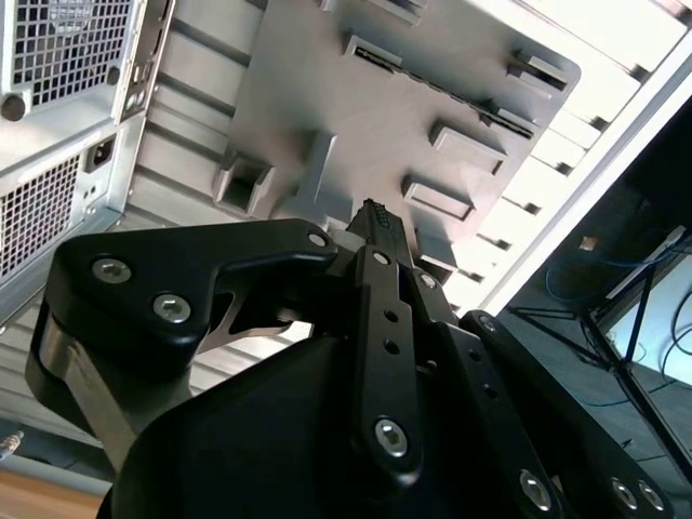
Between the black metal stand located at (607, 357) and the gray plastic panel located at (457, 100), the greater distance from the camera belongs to the black metal stand.
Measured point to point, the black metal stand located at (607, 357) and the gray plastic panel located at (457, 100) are 113.7 centimetres apart.
